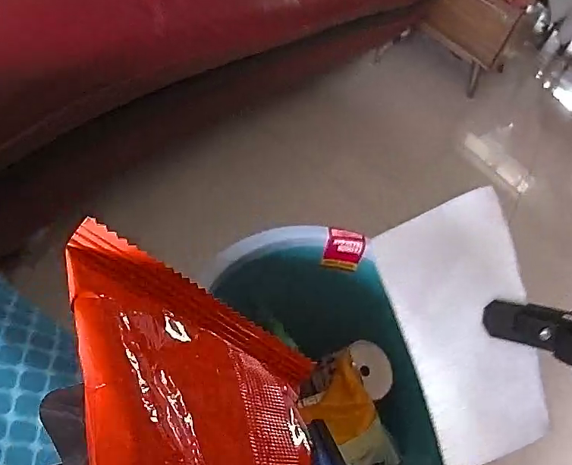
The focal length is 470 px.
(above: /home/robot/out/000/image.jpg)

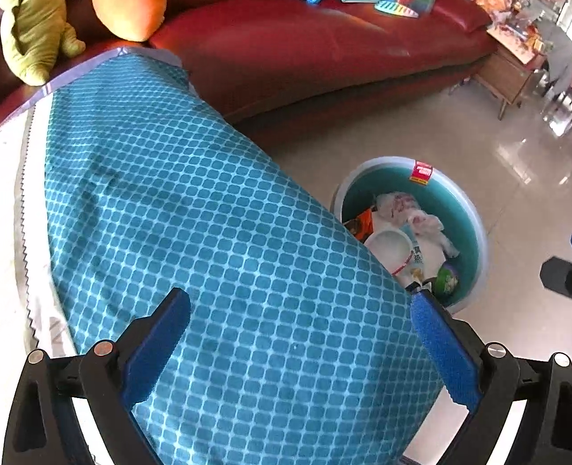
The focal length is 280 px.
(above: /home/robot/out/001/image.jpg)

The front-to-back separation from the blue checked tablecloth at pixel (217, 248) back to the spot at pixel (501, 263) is 55.3 centimetres.
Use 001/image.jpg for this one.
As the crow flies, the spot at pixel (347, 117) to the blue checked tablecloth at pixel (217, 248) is 74.2 centimetres.
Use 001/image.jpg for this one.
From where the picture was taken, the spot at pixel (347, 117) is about 80.2 centimetres away.
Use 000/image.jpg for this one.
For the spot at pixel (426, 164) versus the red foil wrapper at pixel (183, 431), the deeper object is the spot at pixel (426, 164).
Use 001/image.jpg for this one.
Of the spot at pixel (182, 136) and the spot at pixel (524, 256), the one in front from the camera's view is the spot at pixel (182, 136).
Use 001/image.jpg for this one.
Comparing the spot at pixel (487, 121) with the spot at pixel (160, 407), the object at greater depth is the spot at pixel (487, 121).
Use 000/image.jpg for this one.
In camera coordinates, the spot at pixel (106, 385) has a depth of 7.7 centimetres.
